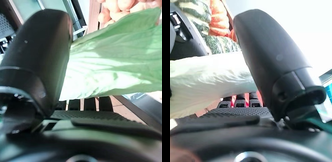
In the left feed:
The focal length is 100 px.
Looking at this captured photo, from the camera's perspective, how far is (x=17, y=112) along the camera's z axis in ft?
0.169

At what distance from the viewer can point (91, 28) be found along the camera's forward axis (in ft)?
1.909

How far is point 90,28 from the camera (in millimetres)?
580

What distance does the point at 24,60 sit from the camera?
0.172 ft

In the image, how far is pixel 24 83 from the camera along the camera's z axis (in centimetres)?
4.9

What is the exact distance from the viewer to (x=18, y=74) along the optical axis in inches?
1.96
